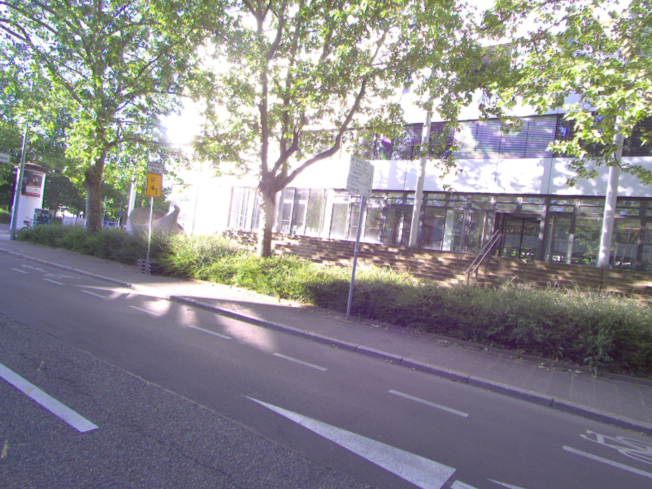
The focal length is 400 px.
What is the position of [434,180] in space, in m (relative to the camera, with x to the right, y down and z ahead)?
(5.98, -3.38, 21.89)

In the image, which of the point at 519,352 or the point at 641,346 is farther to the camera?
the point at 519,352

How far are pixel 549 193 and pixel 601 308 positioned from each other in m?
13.6

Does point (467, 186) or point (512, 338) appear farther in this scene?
point (467, 186)

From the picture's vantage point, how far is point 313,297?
1030 cm

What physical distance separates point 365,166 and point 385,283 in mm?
2949

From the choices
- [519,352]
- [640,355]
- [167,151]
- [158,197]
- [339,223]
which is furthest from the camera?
[339,223]

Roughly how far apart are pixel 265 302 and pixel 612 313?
7534mm

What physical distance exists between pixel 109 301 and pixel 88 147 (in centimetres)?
1168

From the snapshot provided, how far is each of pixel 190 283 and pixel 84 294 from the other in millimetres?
3430

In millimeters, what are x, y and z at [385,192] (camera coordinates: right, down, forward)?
(3547, -2987, 23835)

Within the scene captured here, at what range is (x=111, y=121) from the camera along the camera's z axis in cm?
1470

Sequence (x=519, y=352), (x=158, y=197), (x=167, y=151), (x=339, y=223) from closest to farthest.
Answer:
(x=519, y=352) → (x=158, y=197) → (x=167, y=151) → (x=339, y=223)

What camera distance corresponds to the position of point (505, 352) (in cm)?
734

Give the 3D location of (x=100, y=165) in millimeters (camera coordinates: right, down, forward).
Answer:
(-9474, -3200, 17686)

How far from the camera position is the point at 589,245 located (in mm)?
46607

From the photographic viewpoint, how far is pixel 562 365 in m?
6.78

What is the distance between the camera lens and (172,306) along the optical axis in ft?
29.5

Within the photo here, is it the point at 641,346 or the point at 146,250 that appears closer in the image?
the point at 641,346

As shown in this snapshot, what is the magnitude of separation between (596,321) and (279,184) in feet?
28.2

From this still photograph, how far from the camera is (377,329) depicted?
28.2 feet

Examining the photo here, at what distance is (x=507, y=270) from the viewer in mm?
14688

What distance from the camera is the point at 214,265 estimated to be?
40.4 feet
